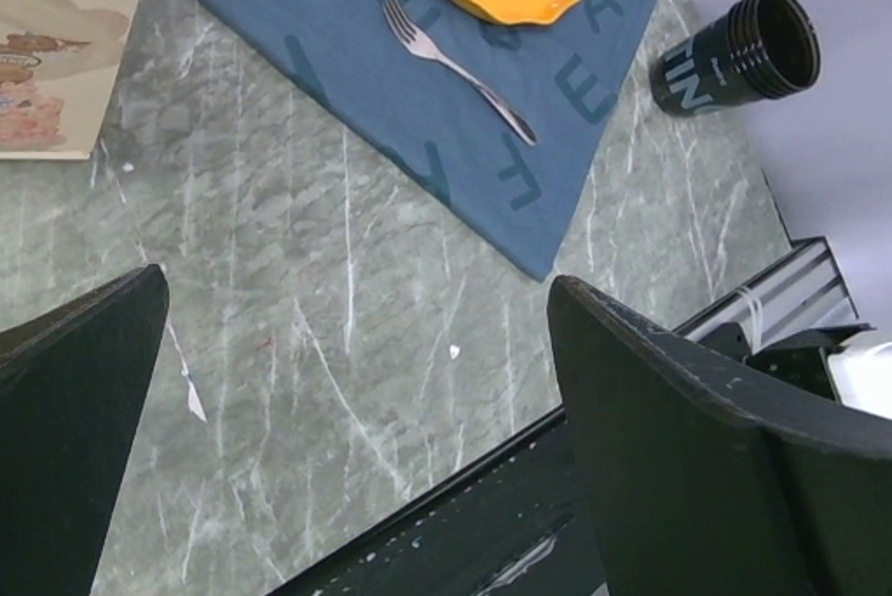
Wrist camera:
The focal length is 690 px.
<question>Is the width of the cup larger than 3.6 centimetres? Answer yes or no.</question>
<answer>yes</answer>
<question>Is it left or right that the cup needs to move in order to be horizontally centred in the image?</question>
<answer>left</answer>
